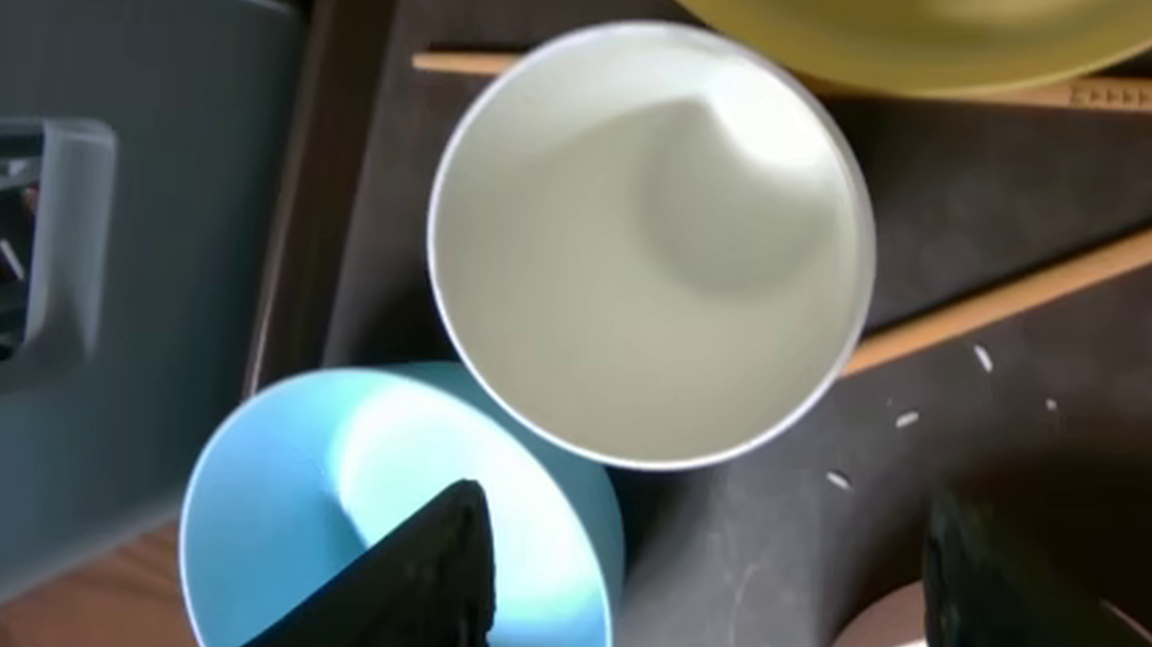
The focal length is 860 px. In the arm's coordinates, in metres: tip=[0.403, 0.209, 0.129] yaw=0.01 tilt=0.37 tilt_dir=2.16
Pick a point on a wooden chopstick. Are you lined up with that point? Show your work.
Wooden chopstick: pixel (1140, 96)
Spot straight below the gripper: (765, 410)
Gap right in the image ≈ 0.076 m
Gap up in the image ≈ 0.056 m
Image right, in the arm's axes = (cos(yaw), sin(yaw)) = (cos(0.01), sin(0.01)) = (1.000, 0.010)
Image up, in the arm's axes = (-sin(yaw), cos(yaw)) = (-0.010, 1.000)
Move = gap right × image right + gap up × image up = 0.076 × (1.000, 0.010) + 0.056 × (-0.010, 1.000) = (0.075, 0.057) m
New position = tip + move = (0.403, 0.209) + (0.075, 0.057) = (0.478, 0.266) m
Distance to move = √(0.075² + 0.057²) = 0.094 m
Lined up (within 0.02 m)? 0.094 ≥ 0.02, so no
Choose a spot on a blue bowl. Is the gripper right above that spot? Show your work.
Blue bowl: pixel (349, 444)
Spot straight below the gripper: (765, 410)
Gap right in the image ≈ -0.131 m
Gap up in the image ≈ -0.043 m
Image right, in the arm's axes = (cos(yaw), sin(yaw)) = (cos(0.01), sin(0.01)) = (1.000, 0.010)
Image up, in the arm's axes = (-sin(yaw), cos(yaw)) = (-0.010, 1.000)
Move = gap right × image right + gap up × image up = -0.131 × (1.000, 0.010) + (-0.043) × (-0.010, 1.000) = (-0.131, -0.044) m
New position = tip + move = (0.403, 0.209) + (-0.131, -0.044) = (0.272, 0.165) m
Distance to move = √((-0.131)² + (-0.044)²) = 0.138 m
Lined up (within 0.02 m)? 0.138 ≥ 0.02, so no
